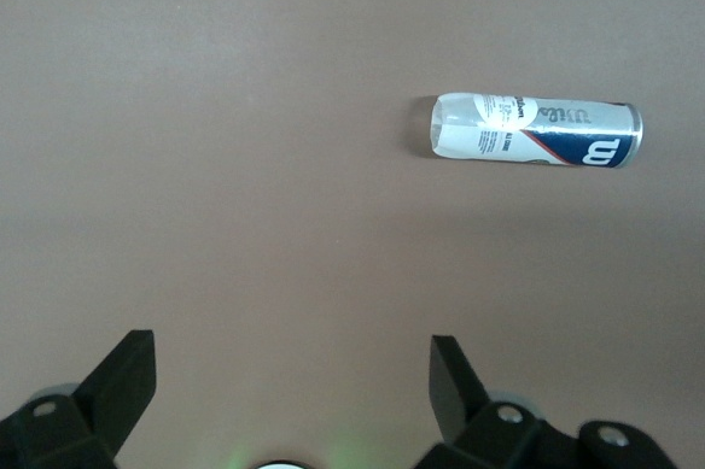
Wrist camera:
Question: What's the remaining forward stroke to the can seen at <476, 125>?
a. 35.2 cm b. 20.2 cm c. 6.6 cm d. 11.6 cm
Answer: a

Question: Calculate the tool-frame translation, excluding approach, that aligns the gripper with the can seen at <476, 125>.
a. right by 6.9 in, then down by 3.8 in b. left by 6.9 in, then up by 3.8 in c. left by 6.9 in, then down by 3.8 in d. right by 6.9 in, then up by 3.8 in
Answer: d

